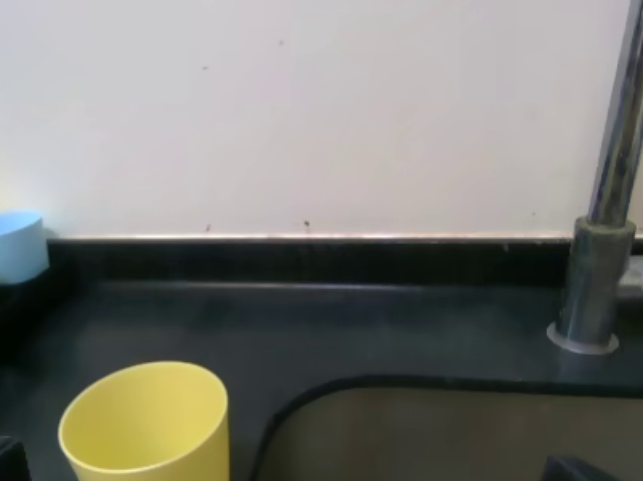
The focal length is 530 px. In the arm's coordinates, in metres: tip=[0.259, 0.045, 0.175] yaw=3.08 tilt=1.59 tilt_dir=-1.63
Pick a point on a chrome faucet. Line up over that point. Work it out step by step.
Chrome faucet: pixel (611, 178)
Going straight down, the gripper lands: below the image
Error right in the image ~ 0.205 m
Error up in the image ~ 0.270 m
Image right, in the arm's axes = (cos(yaw), sin(yaw)) = (cos(3.08), sin(3.08)) = (-0.998, 0.062)
Image up, in the arm's axes = (-sin(yaw), cos(yaw)) = (-0.062, -0.998)
Move = error right * image right + error up * image up = 0.205 * (-0.998, 0.062) + 0.270 * (-0.062, -0.998) = (-0.221, -0.257) m
New position = tip + move = (0.259, 0.045) + (-0.221, -0.257) = (0.038, -0.212) m
Distance to move = sqrt((-0.221)**2 + (-0.257)**2) = 0.339 m
Lined up to begin with (within 0.02 m)? 0.339 >= 0.02, so no
